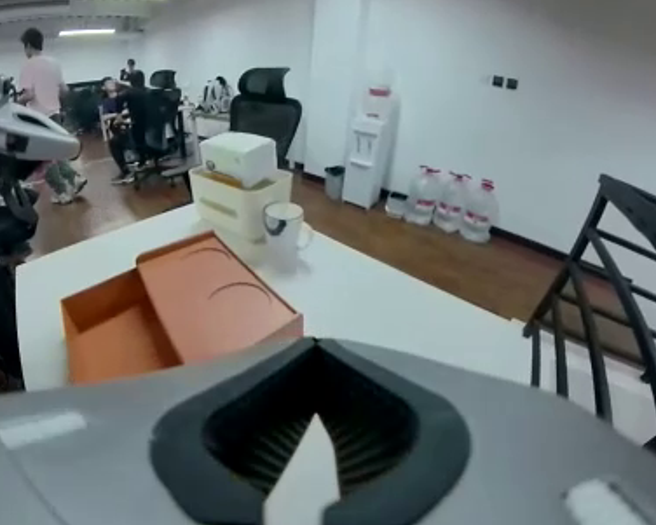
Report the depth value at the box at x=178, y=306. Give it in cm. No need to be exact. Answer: about 32 cm
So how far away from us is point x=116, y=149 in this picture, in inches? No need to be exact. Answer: about 93 in
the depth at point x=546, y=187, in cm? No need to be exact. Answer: about 173 cm
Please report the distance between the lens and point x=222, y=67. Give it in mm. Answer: about 2727 mm
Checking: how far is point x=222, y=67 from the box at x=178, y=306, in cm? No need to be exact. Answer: about 374 cm
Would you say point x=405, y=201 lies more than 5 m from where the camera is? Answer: no
